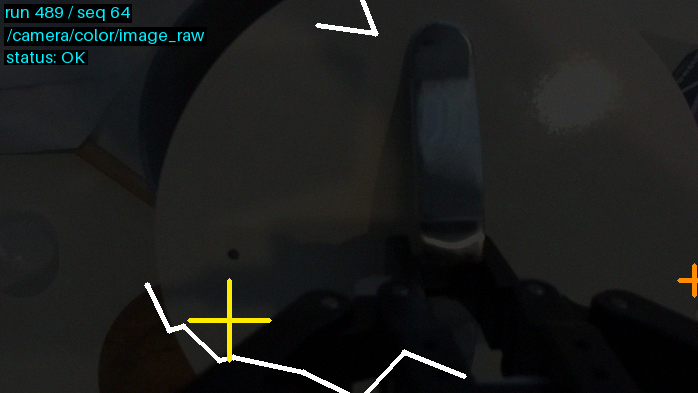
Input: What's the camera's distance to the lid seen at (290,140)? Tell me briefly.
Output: Around 0.179 m.
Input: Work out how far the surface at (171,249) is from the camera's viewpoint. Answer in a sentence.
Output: That's 0.184 m.
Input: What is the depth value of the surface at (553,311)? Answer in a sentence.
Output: The camera is 0.116 m from the surface at (553,311).
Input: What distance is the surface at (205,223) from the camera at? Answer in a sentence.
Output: It's 0.183 m away.
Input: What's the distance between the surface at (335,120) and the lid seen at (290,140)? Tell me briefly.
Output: Straight line: 0.017 m.
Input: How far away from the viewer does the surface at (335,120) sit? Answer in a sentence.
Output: The surface at (335,120) sits about 0.178 m away.
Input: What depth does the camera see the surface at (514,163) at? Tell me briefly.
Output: 0.181 m or so.
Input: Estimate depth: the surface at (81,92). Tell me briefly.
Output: Approximately 0.405 m.
